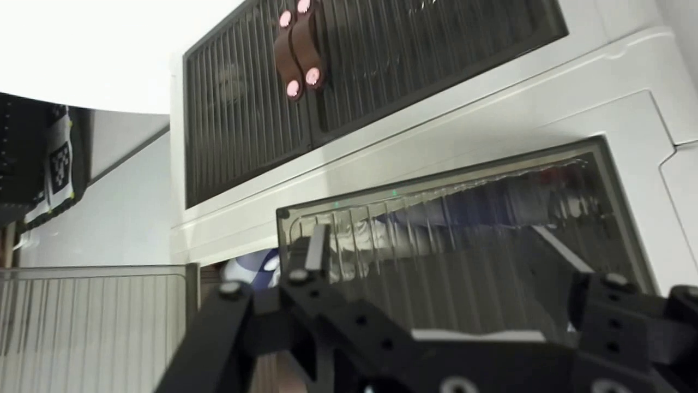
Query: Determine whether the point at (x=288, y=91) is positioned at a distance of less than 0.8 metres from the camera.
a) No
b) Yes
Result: b
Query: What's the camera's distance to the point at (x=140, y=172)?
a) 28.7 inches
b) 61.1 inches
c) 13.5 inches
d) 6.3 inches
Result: b
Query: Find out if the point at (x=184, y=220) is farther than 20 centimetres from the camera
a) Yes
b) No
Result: a
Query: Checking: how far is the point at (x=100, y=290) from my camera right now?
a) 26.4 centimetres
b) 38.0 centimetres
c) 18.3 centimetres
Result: b
